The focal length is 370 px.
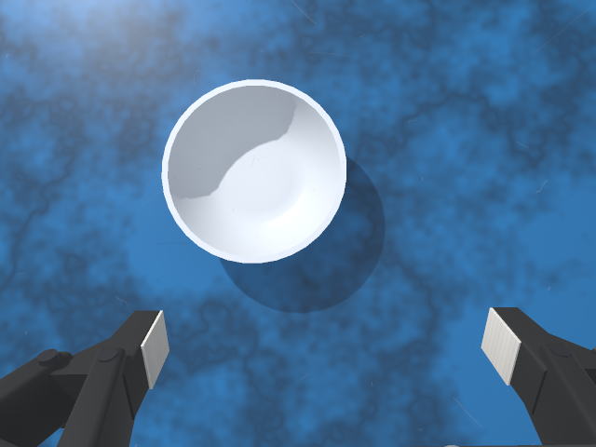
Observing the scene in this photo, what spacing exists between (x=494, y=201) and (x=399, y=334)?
87 mm

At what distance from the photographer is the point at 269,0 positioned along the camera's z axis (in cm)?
21.3

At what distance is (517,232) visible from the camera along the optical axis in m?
0.197

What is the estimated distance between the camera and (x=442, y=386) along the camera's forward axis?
7.62 inches

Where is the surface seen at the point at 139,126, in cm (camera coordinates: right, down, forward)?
(-8.9, -5.5, 21.1)

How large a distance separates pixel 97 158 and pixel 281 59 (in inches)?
4.64

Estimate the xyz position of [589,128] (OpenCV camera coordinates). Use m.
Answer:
(0.155, -0.051, 0.200)

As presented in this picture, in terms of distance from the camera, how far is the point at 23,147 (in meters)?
0.214

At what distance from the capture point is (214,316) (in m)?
0.202

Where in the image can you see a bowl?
(253,171)

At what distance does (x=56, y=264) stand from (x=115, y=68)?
116 millimetres

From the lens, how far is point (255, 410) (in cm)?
19.7

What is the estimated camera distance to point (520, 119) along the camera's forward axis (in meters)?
0.202

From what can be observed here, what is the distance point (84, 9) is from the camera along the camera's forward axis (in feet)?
0.715

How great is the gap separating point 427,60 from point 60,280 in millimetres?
236
